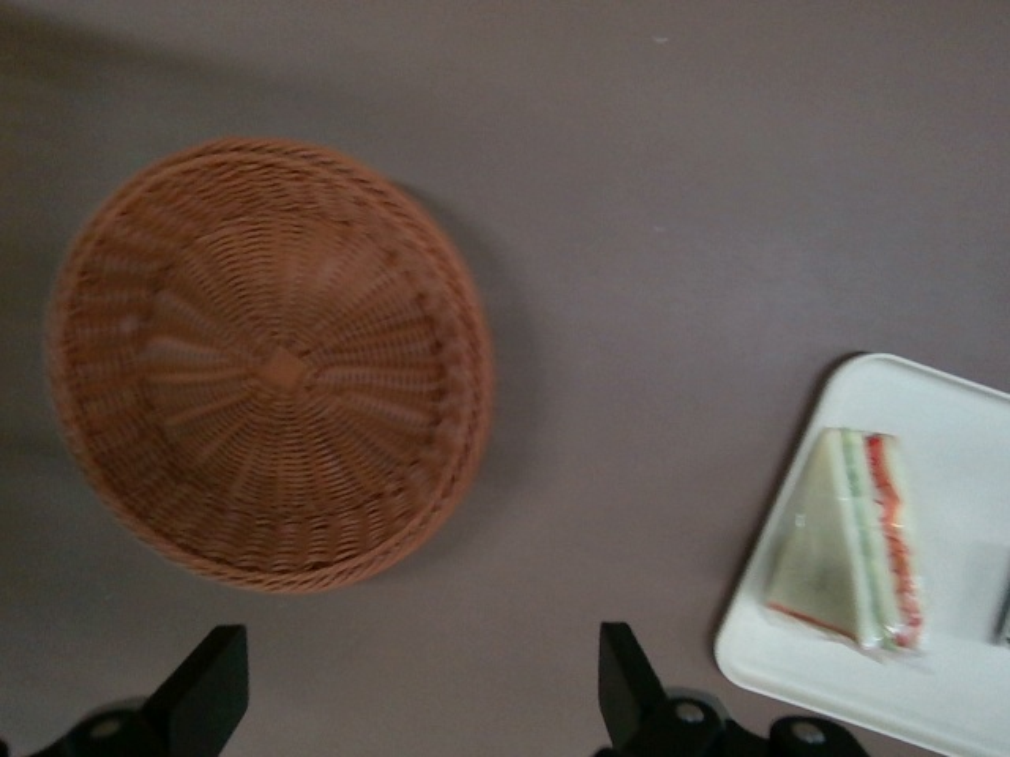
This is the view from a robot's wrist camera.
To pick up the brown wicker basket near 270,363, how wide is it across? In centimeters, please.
29.1

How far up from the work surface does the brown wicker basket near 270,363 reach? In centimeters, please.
5.8

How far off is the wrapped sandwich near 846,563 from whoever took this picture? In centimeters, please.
39.9

